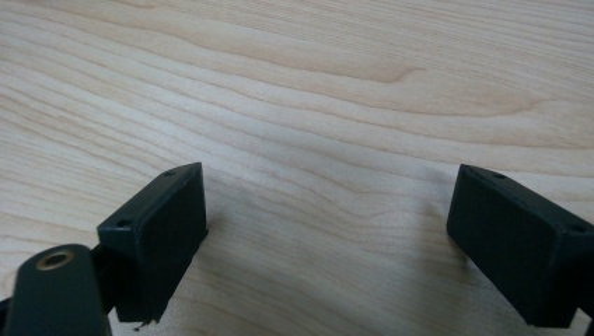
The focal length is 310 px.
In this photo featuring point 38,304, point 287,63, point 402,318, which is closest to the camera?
point 38,304

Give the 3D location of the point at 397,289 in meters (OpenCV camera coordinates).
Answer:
(0.031, 0.037, 0.092)

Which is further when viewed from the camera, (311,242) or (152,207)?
(311,242)

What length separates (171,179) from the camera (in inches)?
3.03

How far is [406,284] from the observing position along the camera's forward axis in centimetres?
9.3

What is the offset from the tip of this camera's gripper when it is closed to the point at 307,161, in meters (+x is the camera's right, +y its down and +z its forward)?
(-0.005, -0.009, 0.000)

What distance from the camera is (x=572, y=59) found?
0.445 feet

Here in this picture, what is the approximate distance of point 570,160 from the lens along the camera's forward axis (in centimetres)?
11.2

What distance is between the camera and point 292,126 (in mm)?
120

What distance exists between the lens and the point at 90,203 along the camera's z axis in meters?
0.105

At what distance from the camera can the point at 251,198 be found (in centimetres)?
10.6

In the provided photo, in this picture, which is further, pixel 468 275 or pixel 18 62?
pixel 18 62

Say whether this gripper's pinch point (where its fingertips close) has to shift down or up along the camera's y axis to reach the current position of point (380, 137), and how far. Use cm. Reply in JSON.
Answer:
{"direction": "up", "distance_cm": 1.8}

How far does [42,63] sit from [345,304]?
164 mm

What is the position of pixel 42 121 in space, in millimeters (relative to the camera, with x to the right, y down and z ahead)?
(-103, -19, 122)

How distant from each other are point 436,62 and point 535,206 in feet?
0.299

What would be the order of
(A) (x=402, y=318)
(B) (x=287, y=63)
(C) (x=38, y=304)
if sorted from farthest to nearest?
(B) (x=287, y=63) > (A) (x=402, y=318) > (C) (x=38, y=304)

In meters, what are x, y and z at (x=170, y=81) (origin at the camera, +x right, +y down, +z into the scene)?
(-0.055, -0.037, 0.131)

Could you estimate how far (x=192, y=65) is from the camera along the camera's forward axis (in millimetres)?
136

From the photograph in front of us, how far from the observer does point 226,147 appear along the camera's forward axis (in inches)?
4.56

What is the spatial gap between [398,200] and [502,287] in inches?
1.60

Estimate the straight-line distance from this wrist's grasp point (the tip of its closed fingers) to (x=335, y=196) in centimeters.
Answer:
0.9

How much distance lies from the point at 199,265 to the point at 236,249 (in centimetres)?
1.2

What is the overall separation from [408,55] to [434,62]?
0.012 m

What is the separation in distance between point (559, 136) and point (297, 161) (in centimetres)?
10.2

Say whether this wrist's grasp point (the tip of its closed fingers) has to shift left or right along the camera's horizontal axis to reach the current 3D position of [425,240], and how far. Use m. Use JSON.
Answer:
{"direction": "right", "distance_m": 0.033}
